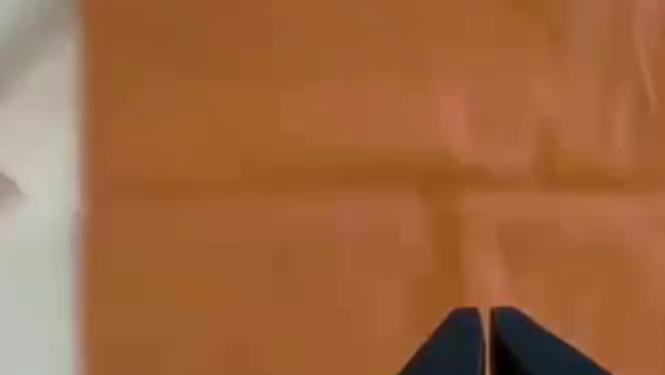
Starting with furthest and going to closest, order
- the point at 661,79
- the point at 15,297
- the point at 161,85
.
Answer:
1. the point at 661,79
2. the point at 161,85
3. the point at 15,297

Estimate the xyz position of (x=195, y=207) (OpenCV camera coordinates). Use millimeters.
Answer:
(-44, 7, 217)

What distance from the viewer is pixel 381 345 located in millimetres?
213

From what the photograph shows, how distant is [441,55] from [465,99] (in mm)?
19

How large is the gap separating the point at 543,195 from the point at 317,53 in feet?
0.322

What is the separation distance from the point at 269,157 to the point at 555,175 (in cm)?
10.7

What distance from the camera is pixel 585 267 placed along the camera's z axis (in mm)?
232

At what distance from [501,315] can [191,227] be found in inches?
5.39

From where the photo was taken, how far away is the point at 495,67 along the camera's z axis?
248 mm

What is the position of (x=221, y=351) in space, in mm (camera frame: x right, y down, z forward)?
(-34, 52, 206)

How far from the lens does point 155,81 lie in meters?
0.225

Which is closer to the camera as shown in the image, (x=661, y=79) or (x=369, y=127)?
(x=369, y=127)

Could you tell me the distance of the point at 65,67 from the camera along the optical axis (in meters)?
0.221

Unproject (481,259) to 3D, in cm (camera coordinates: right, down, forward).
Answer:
(5.3, 2.6, 22.6)

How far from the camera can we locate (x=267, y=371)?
206 mm

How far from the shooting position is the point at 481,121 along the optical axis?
0.240 meters

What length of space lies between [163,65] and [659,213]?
193 millimetres

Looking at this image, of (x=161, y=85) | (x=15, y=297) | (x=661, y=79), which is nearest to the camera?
(x=15, y=297)

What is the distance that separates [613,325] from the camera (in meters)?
0.228

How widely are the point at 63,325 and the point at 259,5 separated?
125 mm

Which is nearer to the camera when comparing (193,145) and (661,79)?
(193,145)

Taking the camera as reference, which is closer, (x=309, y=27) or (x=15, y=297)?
(x=15, y=297)

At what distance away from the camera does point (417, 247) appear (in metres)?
0.224
